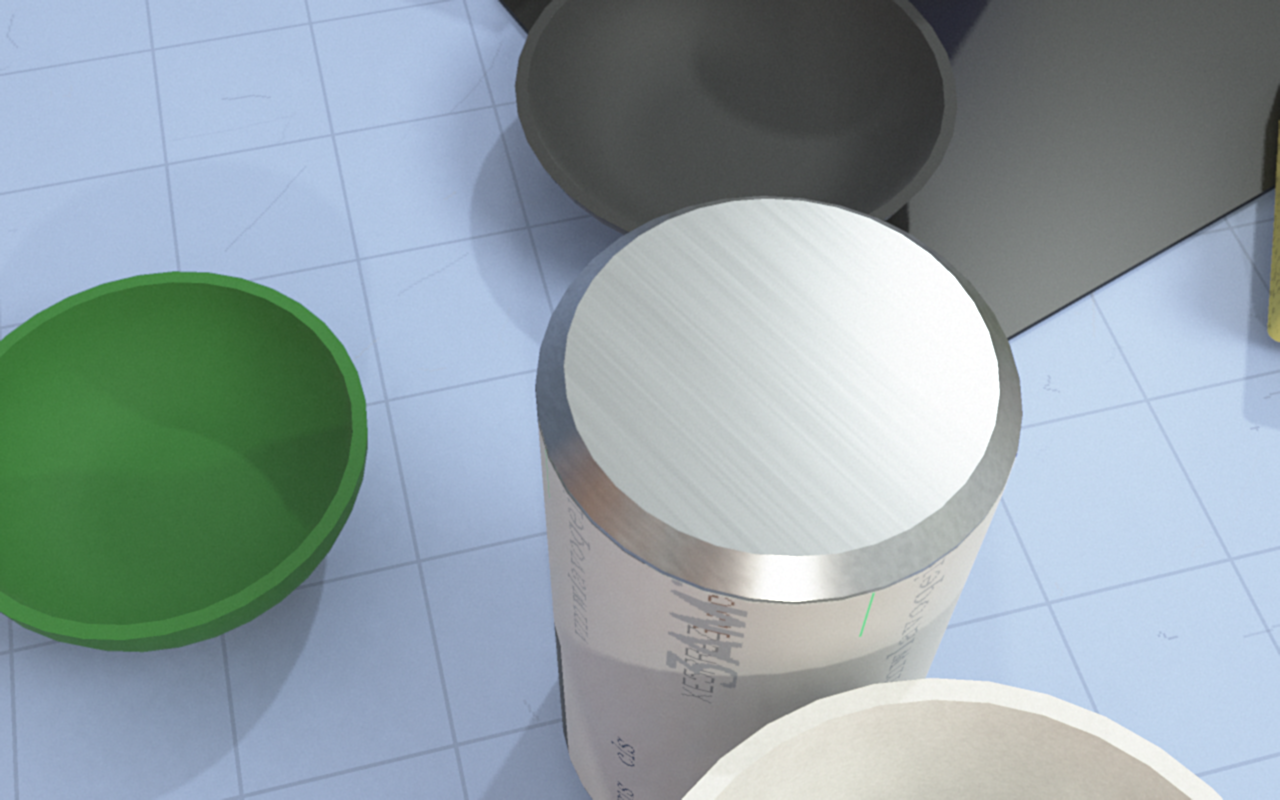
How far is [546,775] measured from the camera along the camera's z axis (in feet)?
0.98

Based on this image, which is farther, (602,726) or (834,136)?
(834,136)

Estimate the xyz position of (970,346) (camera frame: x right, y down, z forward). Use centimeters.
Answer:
(4.5, -0.7, 20.7)

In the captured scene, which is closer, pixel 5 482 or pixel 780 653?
pixel 780 653

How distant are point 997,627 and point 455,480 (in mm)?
120

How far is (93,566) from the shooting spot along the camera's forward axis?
318 mm

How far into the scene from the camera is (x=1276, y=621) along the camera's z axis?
0.32m

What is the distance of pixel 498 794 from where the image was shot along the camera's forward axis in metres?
0.30

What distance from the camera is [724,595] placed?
0.19 meters

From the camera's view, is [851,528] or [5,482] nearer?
[851,528]

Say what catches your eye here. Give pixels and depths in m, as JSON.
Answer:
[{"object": "bowl", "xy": [171, 459], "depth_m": 0.333}]

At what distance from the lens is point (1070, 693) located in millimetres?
310

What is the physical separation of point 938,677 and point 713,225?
5.26 inches

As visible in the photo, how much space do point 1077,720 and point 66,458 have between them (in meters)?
0.22

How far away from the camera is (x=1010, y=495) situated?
335 mm

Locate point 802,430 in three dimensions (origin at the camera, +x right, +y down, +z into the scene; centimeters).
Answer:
(2.1, 0.4, 19.9)

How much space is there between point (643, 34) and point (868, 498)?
0.756 ft

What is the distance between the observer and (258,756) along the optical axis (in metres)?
0.30
